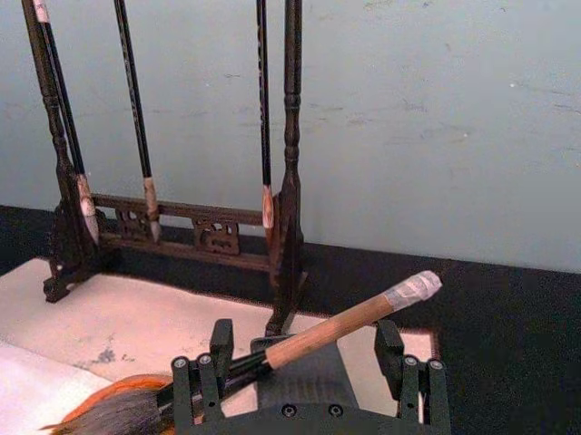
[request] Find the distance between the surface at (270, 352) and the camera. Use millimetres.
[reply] 221 millimetres
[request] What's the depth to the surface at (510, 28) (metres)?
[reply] 0.347 metres
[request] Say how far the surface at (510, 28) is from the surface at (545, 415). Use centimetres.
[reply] 34.2 centimetres
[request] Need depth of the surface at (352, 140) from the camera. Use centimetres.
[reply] 43.6 centimetres
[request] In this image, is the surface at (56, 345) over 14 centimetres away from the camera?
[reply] Yes
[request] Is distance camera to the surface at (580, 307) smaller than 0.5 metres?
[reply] Yes
